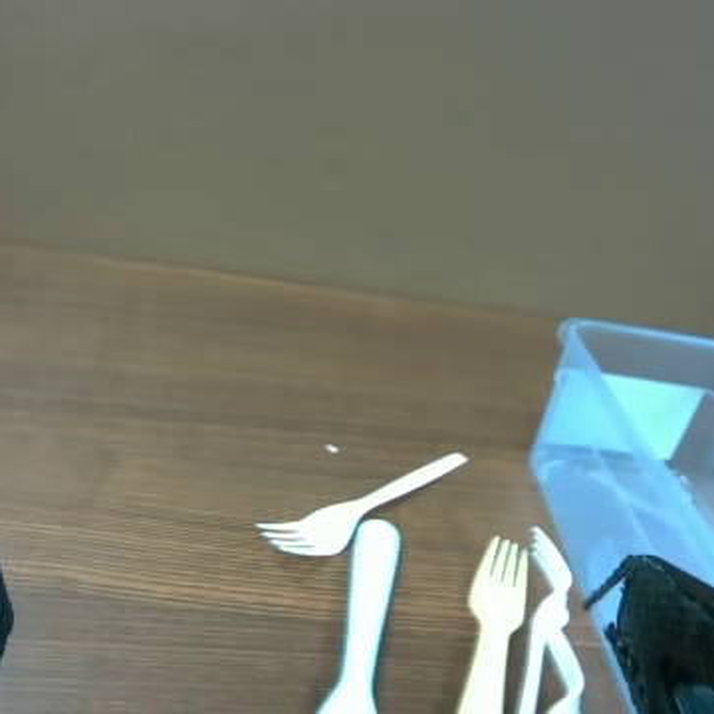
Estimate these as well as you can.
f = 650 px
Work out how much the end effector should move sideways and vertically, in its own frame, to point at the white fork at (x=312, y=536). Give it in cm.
Left: 0.1 centimeters, then down: 15.8 centimeters.
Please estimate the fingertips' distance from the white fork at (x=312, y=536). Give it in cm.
24.7 centimeters.
